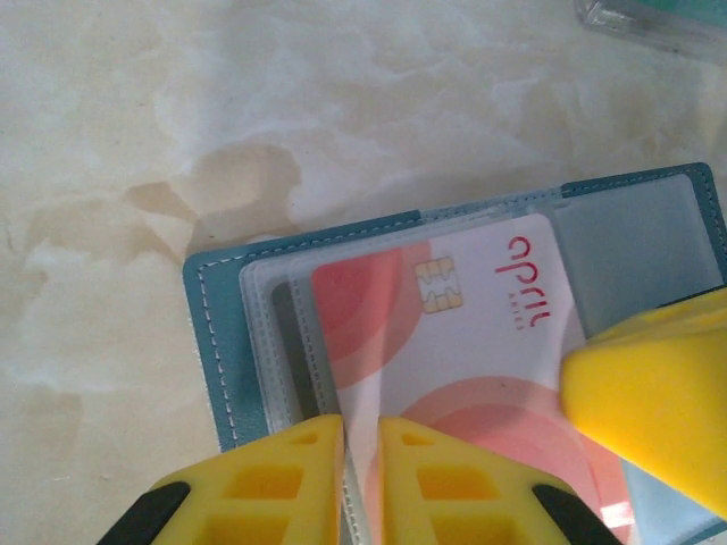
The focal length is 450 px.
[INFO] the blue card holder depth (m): 0.13
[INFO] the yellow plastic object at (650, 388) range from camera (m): 0.08
